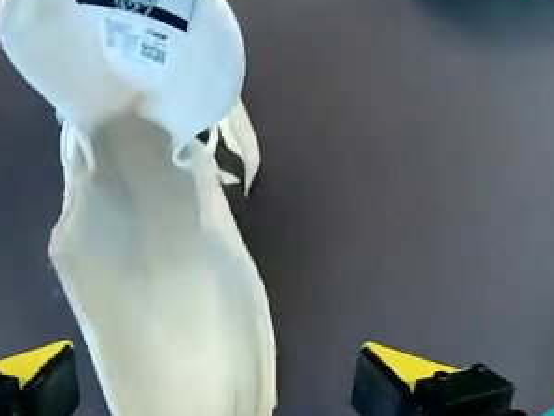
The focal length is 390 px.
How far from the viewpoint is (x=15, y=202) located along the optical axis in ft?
0.737

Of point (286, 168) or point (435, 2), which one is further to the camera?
point (435, 2)

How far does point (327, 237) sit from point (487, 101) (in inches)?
7.41

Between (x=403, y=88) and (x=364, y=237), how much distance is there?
119 mm

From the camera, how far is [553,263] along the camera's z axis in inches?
11.08

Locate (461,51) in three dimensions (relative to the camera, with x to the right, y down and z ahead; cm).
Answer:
(16.5, -13.3, 29.7)

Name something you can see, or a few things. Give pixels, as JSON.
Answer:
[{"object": "shoe", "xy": [165, 308]}]

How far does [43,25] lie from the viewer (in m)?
0.092

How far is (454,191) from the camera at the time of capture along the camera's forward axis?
0.274m

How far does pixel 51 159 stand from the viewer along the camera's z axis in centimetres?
23.3

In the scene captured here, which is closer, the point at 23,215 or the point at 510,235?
the point at 23,215

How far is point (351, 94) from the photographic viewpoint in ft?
0.894

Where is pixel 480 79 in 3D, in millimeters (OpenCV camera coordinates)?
(179, -109, 295)

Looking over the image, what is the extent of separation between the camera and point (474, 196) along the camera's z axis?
0.906 feet

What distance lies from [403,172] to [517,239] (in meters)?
0.119

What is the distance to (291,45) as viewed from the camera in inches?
10.69

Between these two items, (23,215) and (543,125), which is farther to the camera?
(543,125)

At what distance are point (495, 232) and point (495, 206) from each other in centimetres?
2.0
